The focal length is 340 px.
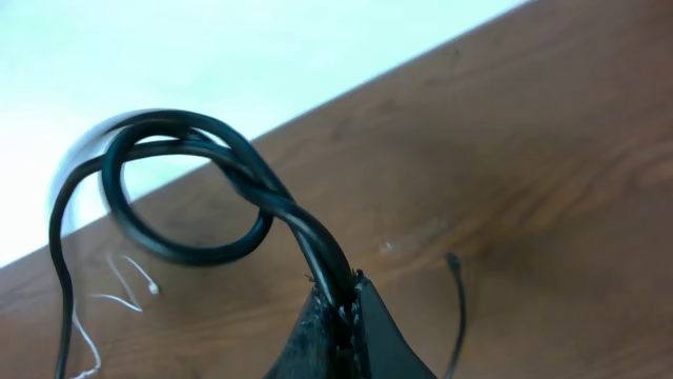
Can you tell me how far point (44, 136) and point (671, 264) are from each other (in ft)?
2.695

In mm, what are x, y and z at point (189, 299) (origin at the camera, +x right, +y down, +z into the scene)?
(-207, 161, 491)

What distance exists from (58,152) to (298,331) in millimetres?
694

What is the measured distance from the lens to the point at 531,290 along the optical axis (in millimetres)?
324

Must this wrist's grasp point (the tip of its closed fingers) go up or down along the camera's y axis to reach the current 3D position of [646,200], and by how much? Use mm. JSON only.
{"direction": "up", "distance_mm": 22}

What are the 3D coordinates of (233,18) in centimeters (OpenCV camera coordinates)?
(-14.0, -23.8, 47.8)

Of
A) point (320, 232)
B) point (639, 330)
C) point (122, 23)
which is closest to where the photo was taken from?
point (320, 232)

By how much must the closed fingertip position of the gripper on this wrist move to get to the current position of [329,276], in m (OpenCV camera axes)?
(-0.001, -0.011, -0.004)

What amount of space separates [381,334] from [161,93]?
57.9 centimetres

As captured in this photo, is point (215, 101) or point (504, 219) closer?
point (504, 219)

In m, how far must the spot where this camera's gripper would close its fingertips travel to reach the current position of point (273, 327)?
0.352

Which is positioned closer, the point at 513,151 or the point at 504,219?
the point at 504,219

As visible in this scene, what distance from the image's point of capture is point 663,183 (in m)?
0.328

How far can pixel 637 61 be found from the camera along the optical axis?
0.409m

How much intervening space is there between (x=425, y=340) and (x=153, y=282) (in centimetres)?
42.7

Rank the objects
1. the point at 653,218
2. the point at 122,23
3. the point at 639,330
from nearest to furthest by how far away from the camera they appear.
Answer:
the point at 639,330
the point at 653,218
the point at 122,23

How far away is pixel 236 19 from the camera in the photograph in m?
0.479

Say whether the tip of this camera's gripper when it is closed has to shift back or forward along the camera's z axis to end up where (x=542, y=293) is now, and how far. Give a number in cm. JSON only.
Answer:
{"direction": "forward", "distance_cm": 22.4}

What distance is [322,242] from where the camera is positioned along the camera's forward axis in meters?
0.093

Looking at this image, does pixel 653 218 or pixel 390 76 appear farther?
pixel 390 76

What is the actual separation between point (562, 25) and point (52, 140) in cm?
81.6

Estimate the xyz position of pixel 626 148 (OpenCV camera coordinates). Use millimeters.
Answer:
(312, -41, 359)

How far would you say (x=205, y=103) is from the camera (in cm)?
56.9

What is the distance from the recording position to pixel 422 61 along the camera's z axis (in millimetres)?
568

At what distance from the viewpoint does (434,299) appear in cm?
35.6

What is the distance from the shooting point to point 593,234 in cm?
32.8

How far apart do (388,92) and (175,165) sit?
1.379 ft
